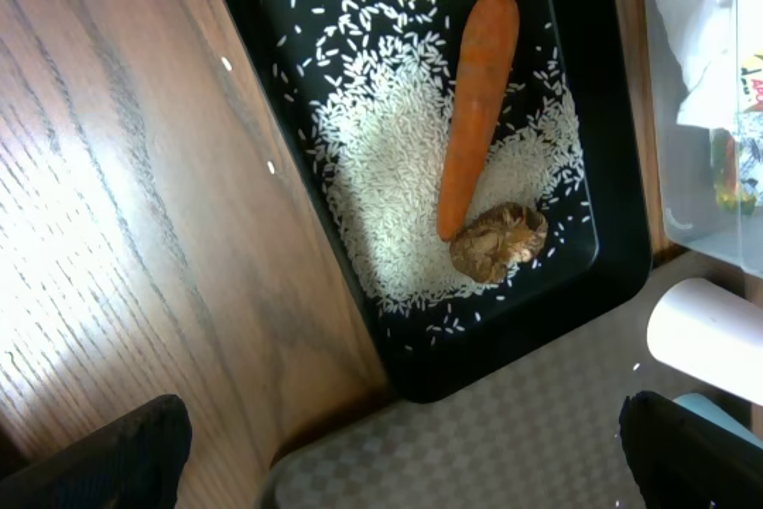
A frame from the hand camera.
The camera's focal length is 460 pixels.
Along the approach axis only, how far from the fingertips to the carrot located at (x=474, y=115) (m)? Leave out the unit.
0.184

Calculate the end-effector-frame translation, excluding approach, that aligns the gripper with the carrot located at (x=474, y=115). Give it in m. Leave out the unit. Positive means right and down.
0.036, -0.032

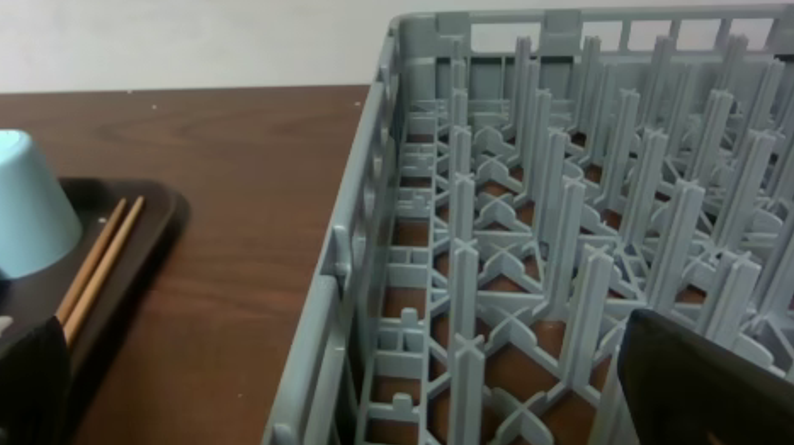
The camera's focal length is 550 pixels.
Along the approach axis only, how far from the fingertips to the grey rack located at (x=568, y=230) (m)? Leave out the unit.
0.172

